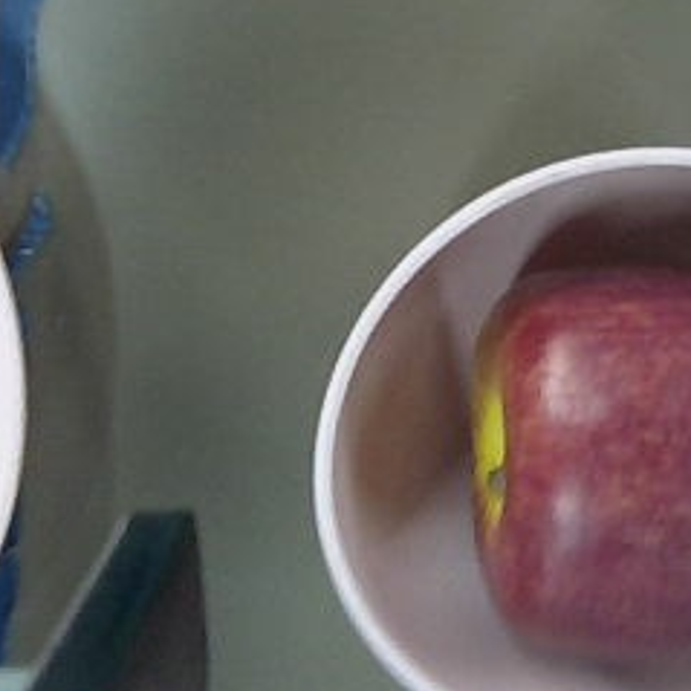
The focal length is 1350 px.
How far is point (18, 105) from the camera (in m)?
0.269
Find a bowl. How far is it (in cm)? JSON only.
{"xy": [686, 206], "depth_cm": 26.1}
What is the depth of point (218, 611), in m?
0.300
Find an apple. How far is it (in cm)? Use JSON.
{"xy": [672, 429], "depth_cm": 22.5}
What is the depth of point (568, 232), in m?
0.271
